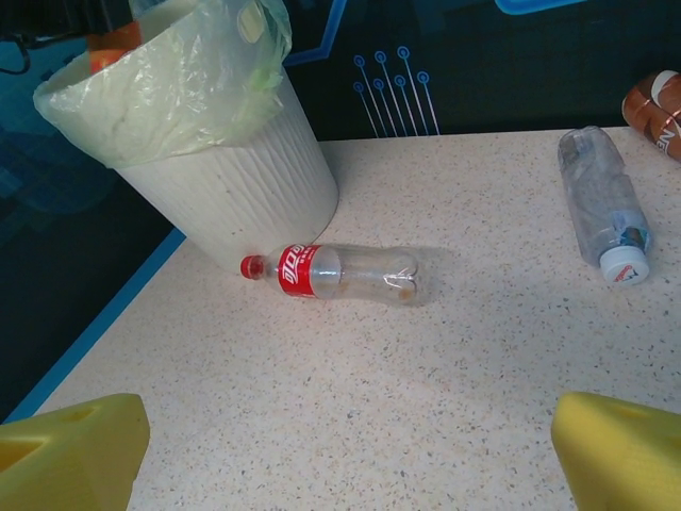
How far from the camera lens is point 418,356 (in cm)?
39.3

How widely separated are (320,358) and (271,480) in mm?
123

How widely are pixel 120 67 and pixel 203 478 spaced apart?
15.19 inches

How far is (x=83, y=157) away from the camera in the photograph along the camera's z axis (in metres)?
0.66

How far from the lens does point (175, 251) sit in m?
0.71

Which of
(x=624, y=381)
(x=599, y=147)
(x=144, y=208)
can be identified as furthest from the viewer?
(x=144, y=208)

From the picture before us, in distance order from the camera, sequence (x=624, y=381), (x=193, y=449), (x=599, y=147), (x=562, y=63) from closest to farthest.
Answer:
(x=624, y=381) < (x=599, y=147) < (x=193, y=449) < (x=562, y=63)

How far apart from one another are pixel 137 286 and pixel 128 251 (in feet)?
0.27

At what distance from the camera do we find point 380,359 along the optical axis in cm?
40.8

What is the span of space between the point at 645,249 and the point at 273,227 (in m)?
0.38

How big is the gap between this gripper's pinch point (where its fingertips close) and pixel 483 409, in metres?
0.28

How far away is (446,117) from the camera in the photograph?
605 millimetres

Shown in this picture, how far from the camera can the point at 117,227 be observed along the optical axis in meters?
0.71

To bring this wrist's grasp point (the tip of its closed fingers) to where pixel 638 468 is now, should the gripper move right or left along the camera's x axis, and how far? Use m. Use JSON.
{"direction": "right", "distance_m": 0.048}

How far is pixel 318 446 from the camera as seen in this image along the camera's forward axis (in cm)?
37.4

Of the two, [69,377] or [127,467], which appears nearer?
[127,467]

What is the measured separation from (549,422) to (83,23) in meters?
0.54

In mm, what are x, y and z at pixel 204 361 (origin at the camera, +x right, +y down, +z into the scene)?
(-167, 124, 505)

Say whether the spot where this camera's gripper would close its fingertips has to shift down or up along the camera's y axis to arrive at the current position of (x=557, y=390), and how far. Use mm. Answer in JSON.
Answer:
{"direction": "down", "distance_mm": 68}

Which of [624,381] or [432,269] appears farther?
[432,269]

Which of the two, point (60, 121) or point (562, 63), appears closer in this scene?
point (60, 121)

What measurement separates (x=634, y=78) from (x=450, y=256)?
0.920ft

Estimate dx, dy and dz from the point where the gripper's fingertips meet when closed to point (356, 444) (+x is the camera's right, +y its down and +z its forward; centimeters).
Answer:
(1.2, 12.6, 26.7)

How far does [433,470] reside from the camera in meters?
0.32

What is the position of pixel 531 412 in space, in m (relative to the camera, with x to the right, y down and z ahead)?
(0.147, 0.119, 0.321)

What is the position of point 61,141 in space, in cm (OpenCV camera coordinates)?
(-42.9, -18.1, 63.0)

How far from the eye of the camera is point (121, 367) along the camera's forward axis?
562 mm
